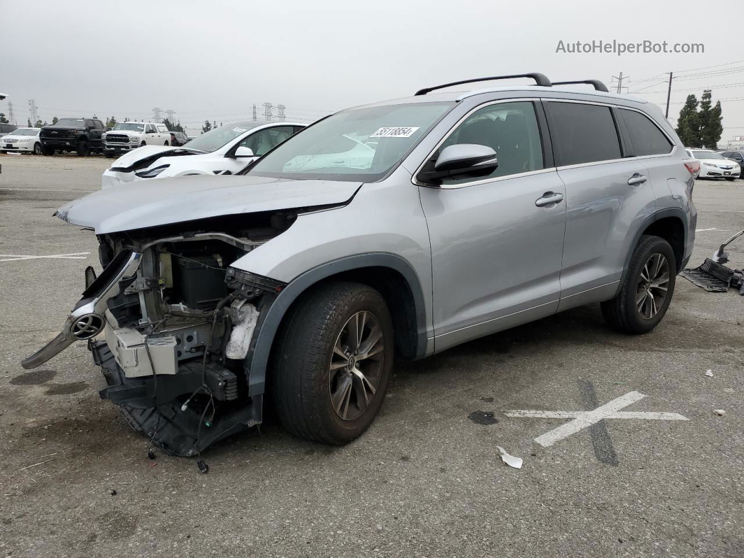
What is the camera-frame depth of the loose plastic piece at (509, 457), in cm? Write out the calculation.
Edges: (496, 447), (523, 462)
Actual span across the line of sight ≈ 15.0 cm
Span in the image = √((523 - 496)² + (462 - 447)²) = 31 px
Focal length ≈ 610 px
Depth = focal length × actual span / span in the image = 610 × 15.0 / 31 = 295.2 cm
